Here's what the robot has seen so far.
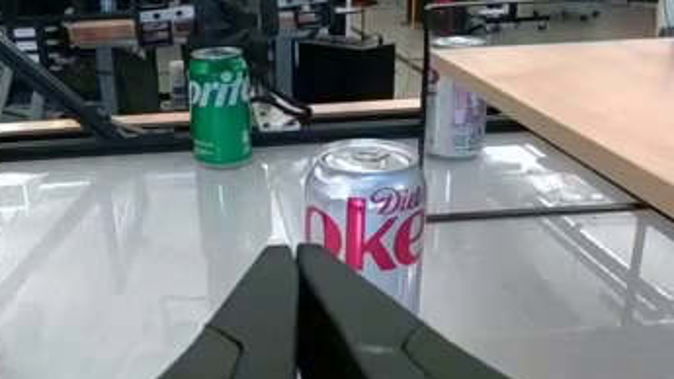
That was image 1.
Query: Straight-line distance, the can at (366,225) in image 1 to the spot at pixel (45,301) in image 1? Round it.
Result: roughly 25 centimeters
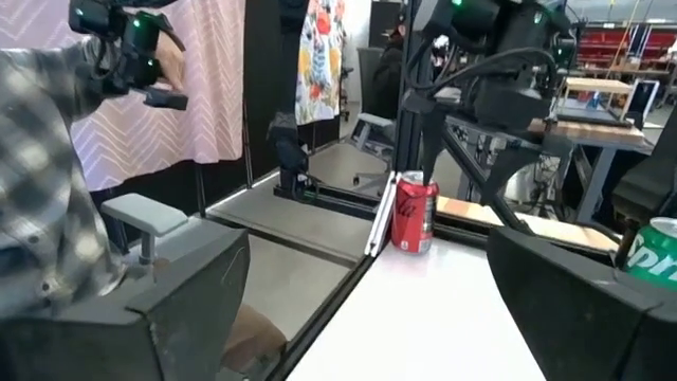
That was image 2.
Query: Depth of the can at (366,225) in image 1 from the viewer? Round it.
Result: I'd say 33 centimeters.
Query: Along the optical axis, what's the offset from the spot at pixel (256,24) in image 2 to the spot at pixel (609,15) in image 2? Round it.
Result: Looks like 86 centimeters.
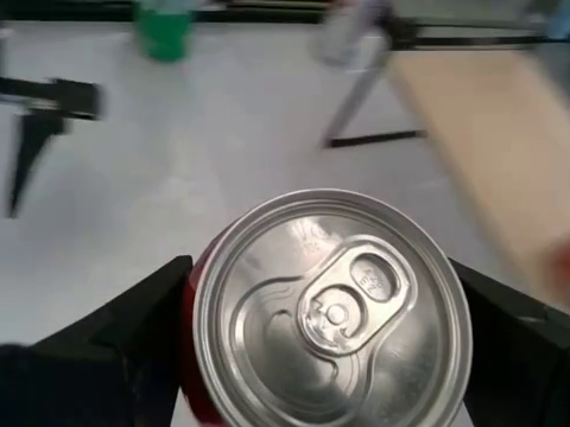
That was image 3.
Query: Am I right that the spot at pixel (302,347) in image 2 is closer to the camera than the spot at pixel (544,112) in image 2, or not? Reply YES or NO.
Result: NO
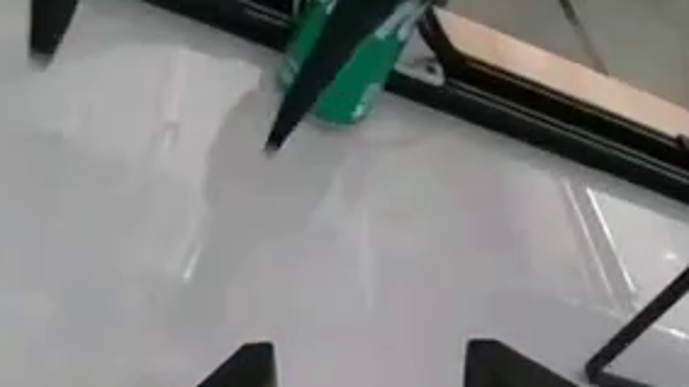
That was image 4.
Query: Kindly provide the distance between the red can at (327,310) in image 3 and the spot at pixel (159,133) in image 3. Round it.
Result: Around 39 centimeters.
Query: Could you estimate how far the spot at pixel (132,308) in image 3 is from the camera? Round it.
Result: I'd estimate 7 centimeters.
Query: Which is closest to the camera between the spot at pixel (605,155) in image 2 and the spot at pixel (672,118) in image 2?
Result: The spot at pixel (672,118) in image 2 is in front.
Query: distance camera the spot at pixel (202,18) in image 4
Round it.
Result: The depth is 56 centimeters.
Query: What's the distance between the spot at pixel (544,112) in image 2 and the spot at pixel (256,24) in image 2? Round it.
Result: roughly 252 centimeters
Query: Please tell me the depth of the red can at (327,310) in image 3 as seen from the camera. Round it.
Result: Looks like 8 centimeters.
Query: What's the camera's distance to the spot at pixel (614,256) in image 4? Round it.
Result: Its depth is about 55 centimeters.
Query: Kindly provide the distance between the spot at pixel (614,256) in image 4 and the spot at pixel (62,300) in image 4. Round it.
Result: 38 centimeters or so.
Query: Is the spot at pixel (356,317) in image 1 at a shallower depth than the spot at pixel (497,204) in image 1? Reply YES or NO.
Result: YES
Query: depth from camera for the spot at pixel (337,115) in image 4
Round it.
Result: The depth is 51 centimeters.
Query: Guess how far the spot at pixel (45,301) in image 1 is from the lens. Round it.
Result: The camera is 43 centimeters from the spot at pixel (45,301) in image 1.
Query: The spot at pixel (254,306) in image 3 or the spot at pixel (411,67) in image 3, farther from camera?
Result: It's the spot at pixel (411,67) in image 3.
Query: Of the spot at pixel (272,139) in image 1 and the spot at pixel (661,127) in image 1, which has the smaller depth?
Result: The spot at pixel (661,127) in image 1 is the nearer one.
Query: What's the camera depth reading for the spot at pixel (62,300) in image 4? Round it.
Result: The spot at pixel (62,300) in image 4 sits about 33 centimeters away.
